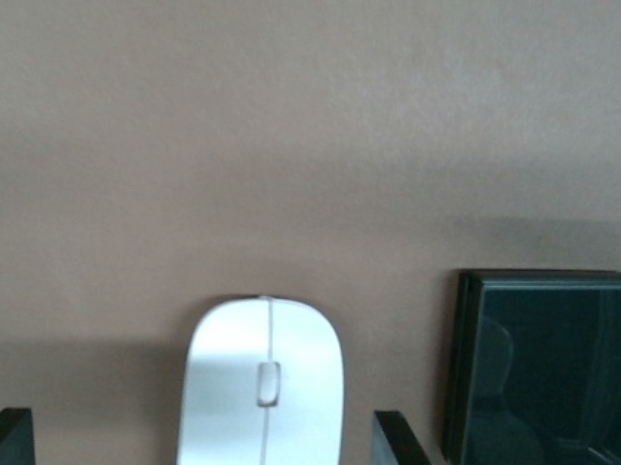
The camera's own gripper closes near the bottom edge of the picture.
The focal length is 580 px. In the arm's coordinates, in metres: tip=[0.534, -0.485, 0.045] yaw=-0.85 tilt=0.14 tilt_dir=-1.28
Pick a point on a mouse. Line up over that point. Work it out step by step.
Mouse: pixel (260, 452)
Where the gripper would land: (197, 406)
Offset right in the picture ≈ 0.020 m
Offset up in the picture ≈ -0.016 m
Picture right, in the arm's axes = (cos(yaw), sin(yaw)) = (cos(-0.85), sin(-0.85)) = (0.660, -0.751)
Picture up, in the arm's axes = (-sin(yaw), cos(yaw)) = (0.751, 0.660)
Move = offset right × picture right + offset up × picture up = 0.020 × (0.660, -0.751) + (-0.016) × (0.751, 0.660) = (0.001, -0.026) m
Goal = tip + move = (0.534, -0.485) + (0.001, -0.026) = (0.535, -0.511) m
Distance to move = √(0.001² + (-0.026)²) = 0.026 m
Lined up to begin with (within 0.02 m)? 0.026 ≥ 0.02, so no
